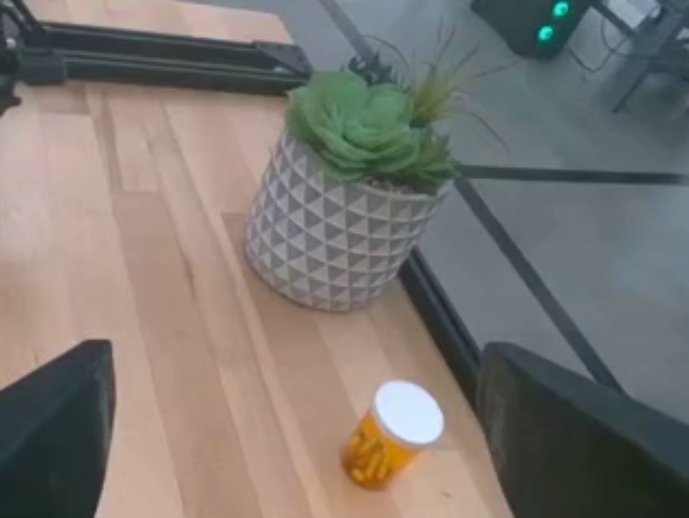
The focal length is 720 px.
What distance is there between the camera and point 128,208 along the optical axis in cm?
58.2

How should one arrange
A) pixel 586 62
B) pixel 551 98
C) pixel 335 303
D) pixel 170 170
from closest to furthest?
pixel 335 303 < pixel 170 170 < pixel 551 98 < pixel 586 62

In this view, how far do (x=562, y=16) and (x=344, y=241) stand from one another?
3.509 m

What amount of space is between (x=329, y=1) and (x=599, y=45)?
144.2 cm

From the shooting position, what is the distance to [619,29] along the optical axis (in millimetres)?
3823

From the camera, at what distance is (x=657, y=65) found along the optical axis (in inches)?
144.91

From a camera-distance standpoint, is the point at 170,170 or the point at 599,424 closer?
the point at 599,424

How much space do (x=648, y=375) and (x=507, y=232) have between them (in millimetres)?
611

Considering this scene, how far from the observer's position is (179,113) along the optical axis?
0.707 metres

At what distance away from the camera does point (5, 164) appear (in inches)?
22.05

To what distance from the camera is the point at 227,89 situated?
76.5 cm

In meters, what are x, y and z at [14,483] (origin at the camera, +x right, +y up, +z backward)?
(-0.035, -0.024, -0.072)

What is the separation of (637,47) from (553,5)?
0.456 metres

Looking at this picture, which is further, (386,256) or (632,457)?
(386,256)

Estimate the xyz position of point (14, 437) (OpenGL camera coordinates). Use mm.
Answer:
(-36, -19, -73)

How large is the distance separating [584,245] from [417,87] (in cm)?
222.1

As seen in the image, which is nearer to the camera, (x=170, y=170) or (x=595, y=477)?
(x=595, y=477)

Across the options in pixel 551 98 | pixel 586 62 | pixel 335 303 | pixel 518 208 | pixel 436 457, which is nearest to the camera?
pixel 436 457

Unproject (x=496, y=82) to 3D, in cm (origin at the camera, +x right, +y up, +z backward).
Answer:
(66.5, 79.3, -339.2)

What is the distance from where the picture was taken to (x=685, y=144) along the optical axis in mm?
3627

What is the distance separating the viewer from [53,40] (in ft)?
2.228

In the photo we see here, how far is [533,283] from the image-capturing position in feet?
7.708

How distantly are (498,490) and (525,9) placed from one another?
356.7 centimetres
